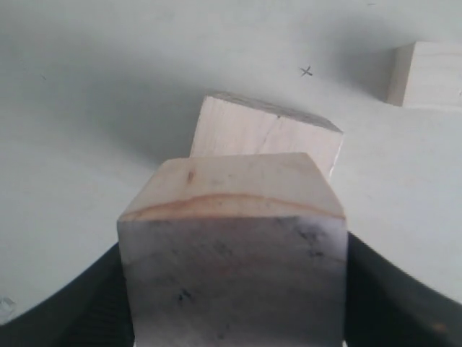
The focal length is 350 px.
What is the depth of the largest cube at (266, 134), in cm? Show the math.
Physical size ≈ 8.0 cm
Edges: (197, 123), (341, 146)
Size in the image = √((341 − 197)² + (146 − 123)²) = 146 px
Depth = focal length × physical size / size in the image = 350 × 8.0 / 146 = 19.2 cm
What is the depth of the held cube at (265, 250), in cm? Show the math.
Physical size ≈ 5.7 cm
Edges: (120, 250), (346, 250)
Size in the image = 346 − 120 = 226 px
Depth = focal length × physical size / size in the image = 350 × 5.7 / 226 = 8.8 cm
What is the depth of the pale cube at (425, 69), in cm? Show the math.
Physical size ≈ 3.8 cm
Edges: (423, 108), (428, 42)
Size in the image = √((428 − 423)² + (108 − 42)²) = 66 px
Depth = focal length × physical size / size in the image = 350 × 3.8 / 66 = 20.2 cm
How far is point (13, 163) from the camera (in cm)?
31.7
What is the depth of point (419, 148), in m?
0.259
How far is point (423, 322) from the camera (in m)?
0.065
